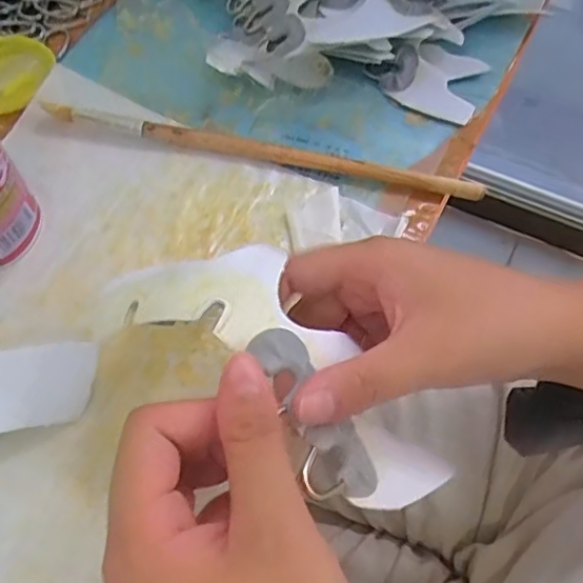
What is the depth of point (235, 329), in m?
0.209
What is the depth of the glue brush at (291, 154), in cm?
35.0
